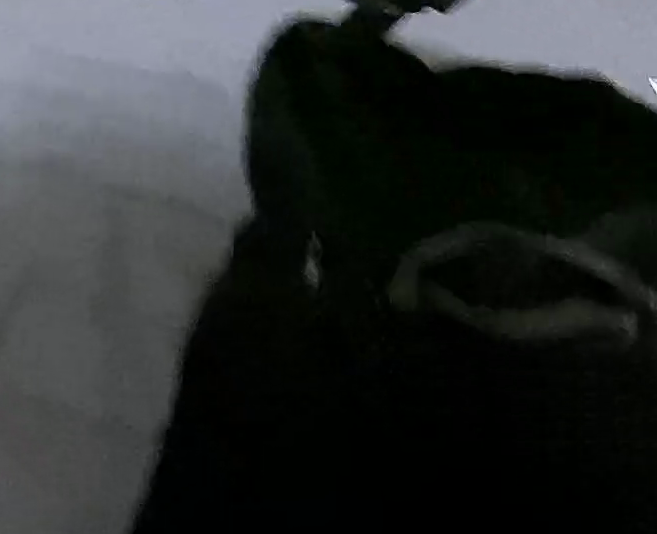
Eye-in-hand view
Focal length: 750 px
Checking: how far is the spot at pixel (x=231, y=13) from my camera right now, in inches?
approximately 16.4 in

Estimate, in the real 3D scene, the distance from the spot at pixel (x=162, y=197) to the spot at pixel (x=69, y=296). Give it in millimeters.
approximately 62 mm

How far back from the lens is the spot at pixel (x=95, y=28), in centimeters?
approximately 37.1 cm

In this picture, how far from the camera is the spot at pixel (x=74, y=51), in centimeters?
approximately 35.1 cm

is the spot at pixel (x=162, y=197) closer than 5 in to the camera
no

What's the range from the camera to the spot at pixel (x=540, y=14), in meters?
approximately 0.537 m

